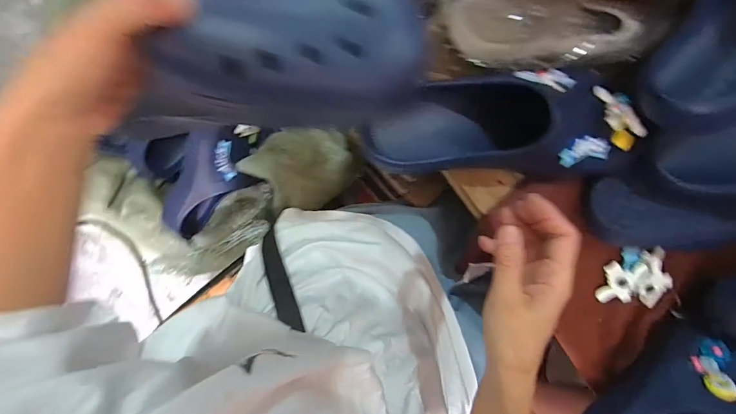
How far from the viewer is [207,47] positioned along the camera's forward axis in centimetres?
23.0

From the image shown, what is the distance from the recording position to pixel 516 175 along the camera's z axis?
0.434 m

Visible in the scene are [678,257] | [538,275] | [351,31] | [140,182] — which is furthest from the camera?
[140,182]

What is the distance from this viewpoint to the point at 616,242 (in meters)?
0.450

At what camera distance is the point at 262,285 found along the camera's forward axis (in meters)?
0.437

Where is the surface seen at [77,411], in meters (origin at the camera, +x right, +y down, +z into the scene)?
(-0.152, 0.107, 0.198)

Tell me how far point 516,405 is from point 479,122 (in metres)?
0.278

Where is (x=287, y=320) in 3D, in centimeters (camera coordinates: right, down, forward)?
(-8.6, 12.0, 40.4)

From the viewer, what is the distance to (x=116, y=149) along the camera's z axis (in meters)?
0.691

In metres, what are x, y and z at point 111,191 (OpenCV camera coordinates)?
(-0.485, -0.029, 0.717)

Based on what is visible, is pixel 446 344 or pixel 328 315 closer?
pixel 328 315

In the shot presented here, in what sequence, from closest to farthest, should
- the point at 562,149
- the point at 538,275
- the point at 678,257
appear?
the point at 538,275 < the point at 562,149 < the point at 678,257

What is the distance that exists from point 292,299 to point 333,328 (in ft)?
0.184

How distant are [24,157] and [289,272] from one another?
26.9 cm

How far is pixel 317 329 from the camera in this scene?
0.398 metres

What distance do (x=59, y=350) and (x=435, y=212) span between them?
45.6 cm

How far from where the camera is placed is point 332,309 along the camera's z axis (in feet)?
1.379

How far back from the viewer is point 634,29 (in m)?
0.372

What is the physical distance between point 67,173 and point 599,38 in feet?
1.545

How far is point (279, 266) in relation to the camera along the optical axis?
451mm

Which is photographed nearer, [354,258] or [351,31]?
[351,31]

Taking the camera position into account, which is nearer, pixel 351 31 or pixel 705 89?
pixel 351 31
